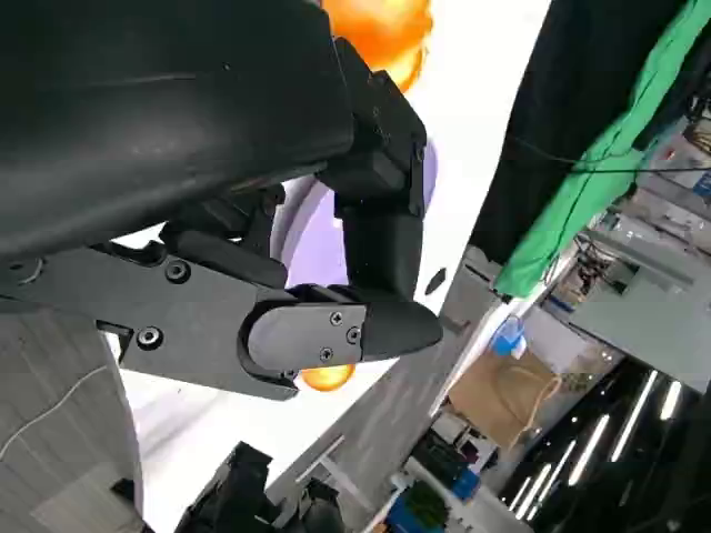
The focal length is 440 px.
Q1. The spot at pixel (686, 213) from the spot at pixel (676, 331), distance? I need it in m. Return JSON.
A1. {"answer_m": 4.38}

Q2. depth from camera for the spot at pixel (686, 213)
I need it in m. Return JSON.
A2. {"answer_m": 4.55}

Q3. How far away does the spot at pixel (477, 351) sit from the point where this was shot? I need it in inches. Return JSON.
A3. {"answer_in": 50}

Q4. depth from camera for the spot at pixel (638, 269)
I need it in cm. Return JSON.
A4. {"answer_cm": 127}

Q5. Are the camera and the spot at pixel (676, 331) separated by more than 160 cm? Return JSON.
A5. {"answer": false}

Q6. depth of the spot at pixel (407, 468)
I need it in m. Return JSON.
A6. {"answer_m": 5.26}

